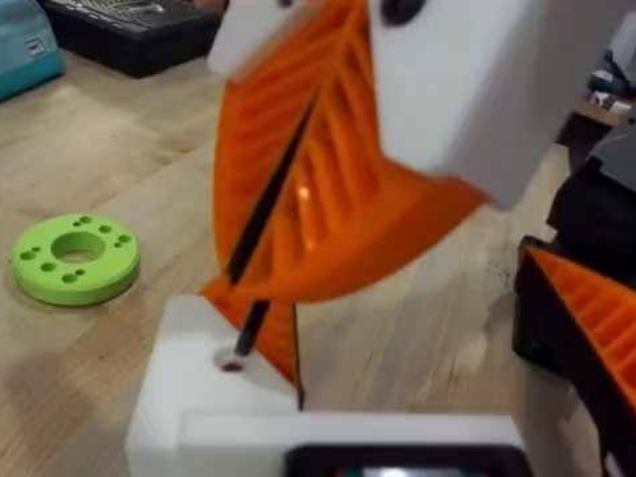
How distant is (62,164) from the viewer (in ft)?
1.542

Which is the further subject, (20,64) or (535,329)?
(20,64)

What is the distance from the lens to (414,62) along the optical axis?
100 mm

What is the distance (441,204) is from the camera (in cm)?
10.5

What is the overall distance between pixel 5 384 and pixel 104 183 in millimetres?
232

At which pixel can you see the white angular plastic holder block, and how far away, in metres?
(200, 396), 0.101 metres

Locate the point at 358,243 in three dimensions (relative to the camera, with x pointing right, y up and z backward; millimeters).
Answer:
(9, -1, -111)

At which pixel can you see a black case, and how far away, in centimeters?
(141, 27), 66.3 centimeters

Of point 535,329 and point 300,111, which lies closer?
point 300,111

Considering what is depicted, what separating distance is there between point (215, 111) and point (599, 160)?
0.458 metres

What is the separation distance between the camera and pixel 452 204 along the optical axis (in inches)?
4.19

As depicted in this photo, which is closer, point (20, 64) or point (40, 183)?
point (40, 183)

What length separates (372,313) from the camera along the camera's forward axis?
41.5cm

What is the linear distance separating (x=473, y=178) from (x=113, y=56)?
69.0cm

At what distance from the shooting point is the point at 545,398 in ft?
1.278

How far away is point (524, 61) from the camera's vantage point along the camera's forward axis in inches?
3.68

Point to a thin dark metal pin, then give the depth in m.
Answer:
(272, 199), 0.136 m

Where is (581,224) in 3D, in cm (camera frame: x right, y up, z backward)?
(21.3, 1.1, -40.2)

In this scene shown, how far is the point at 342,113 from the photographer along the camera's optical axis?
122mm

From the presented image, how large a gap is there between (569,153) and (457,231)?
1.451 feet
